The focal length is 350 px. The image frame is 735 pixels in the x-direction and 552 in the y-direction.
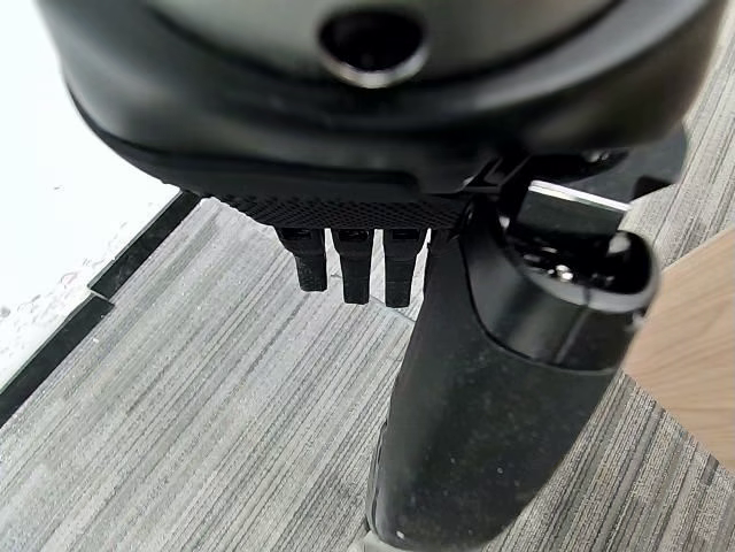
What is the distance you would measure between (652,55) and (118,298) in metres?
0.775

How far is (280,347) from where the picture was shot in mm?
584

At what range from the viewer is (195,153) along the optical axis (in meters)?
0.051

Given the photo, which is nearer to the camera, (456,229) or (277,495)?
(456,229)

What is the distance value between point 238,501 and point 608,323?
0.605 meters

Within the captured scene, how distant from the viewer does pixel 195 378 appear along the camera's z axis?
1.880 ft

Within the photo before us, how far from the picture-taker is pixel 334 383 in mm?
561

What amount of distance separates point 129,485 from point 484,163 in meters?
0.694

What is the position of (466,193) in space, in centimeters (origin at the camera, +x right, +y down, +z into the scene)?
(1.6, -1.9, 6.7)

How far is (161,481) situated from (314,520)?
24.1 cm

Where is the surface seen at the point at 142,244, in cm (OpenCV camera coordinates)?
(-44.2, -8.4, 63.7)

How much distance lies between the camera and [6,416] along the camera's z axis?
55.8 centimetres

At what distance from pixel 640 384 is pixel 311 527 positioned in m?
0.529

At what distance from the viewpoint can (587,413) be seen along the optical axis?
58 millimetres

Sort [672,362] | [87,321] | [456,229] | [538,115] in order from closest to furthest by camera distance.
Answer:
[538,115] → [456,229] → [672,362] → [87,321]

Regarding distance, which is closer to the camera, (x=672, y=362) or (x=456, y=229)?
(x=456, y=229)

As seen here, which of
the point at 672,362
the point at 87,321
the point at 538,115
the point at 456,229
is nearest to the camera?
the point at 538,115

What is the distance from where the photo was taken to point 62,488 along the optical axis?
526 mm

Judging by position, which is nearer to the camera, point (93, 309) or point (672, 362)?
point (672, 362)

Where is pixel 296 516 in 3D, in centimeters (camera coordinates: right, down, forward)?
(-12.5, 32.7, 50.1)

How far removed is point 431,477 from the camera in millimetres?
71

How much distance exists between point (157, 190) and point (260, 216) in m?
0.662

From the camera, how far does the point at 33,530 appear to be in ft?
1.661
